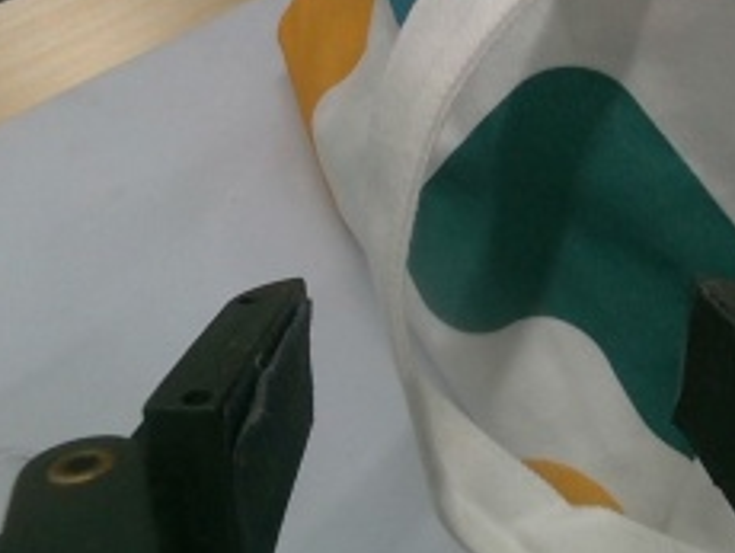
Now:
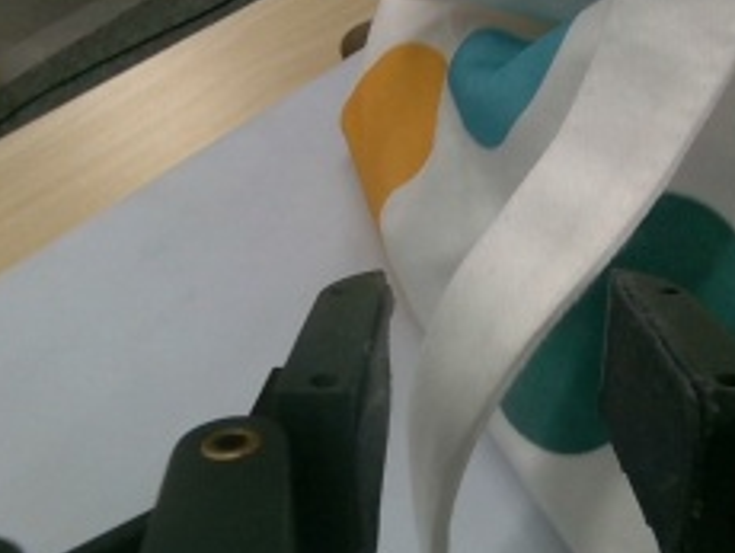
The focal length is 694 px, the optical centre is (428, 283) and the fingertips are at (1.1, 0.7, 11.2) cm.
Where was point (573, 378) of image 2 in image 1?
[485, 257]
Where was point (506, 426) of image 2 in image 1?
[419, 305]
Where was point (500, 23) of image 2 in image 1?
out of view
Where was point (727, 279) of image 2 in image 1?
[626, 148]
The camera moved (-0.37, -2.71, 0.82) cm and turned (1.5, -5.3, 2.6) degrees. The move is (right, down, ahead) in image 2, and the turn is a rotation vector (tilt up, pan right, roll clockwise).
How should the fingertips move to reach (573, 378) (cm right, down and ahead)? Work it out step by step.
In image 1: (485, 257)
Lens distortion: small
Without the rotation = (485, 257) rotated by (-1.5, 5.3, -2.6) degrees = (549, 271)
Disparity in y = 271 - 378 = -107 px
Pixels from centre = 271 - 283 = -12 px
Depth = (focal length * move down - pixels from centre * move ahead) / disparity = (694 * (-2.71) - (-12) * 0.82) / (-107) = (-1880.74 - (-9.84)) / (-107) = -1870.9 / (-107) = 17.5 cm
Right of the camera = (x - centre x) * depth / focal length = (573 - 428) * 17.5 / 694 = 3.7 cm
Down from the camera = (y - centre y) * depth / focal length = (378 - 283) * 17.5 / 694 = 2.4 cm
Offset = (right, down, depth) - fingertips = (3.7, 2.4, 17.5) - (1.1, 0.7, 11.2) = (2.6, 1.7, 6.3) cm
Between the fingers? no
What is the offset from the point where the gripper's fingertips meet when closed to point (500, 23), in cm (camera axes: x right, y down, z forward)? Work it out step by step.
In image 1: out of view, so can't triangulate
Depth by eye ≈ 20.9 cm
Right of the camera = (x - centre x) * depth / focal length = (500 - 428) * 20.9 / 694 = 2.2 cm
Down from the camera = (y - centre y) * depth / focal length = (23 - 283) * 20.9 / 694 = -7.8 cm
Offset = (right, down, depth) - fingertips = (2.2, -7.8, 20.9) - (1.1, 0.7, 11.2) = (1.1, -8.5, 9.7) cm
Between the fingers? no
